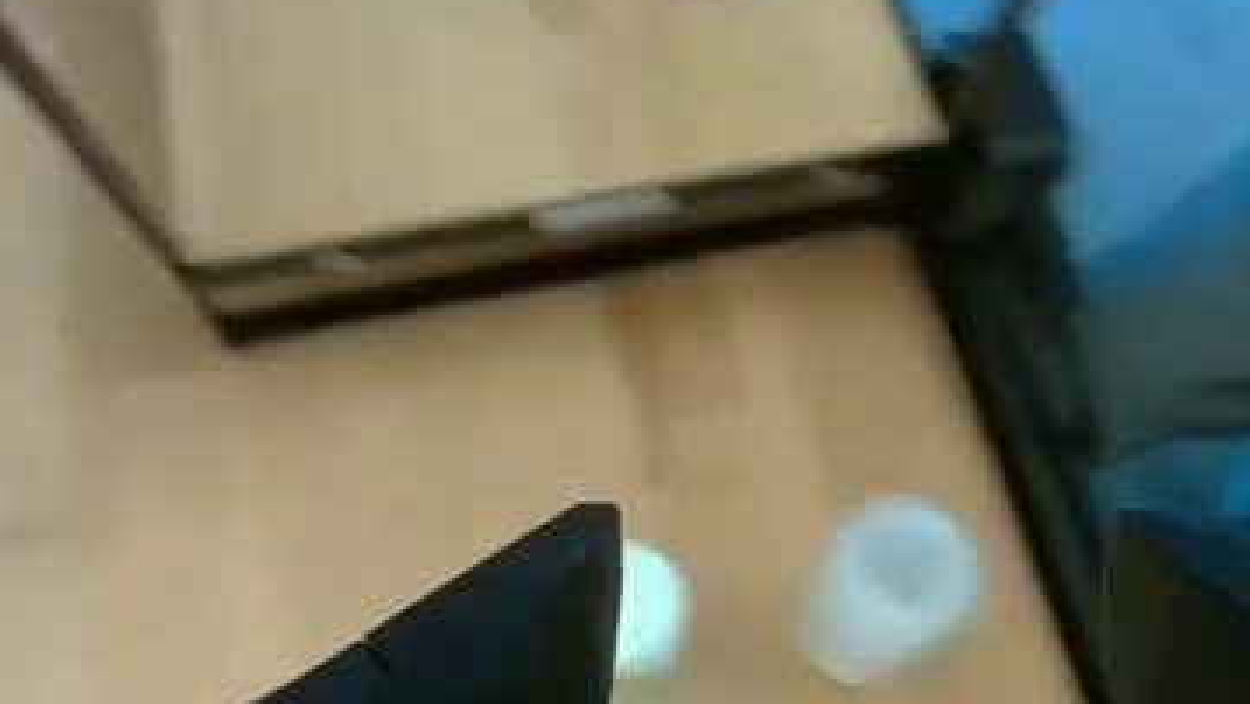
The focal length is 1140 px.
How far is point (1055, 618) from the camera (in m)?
0.315
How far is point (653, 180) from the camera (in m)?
0.298
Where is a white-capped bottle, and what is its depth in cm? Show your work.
Location: (653, 614)
Endpoints: (650, 673), (660, 547)
Apparent size = √((660 - 650)² + (673 - 547)²) = 126 px
Actual size ≈ 2.7 cm
Depth = focal length × actual size / apparent size = 1140 × 2.7 / 126 = 24.4 cm
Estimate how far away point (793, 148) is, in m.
0.308
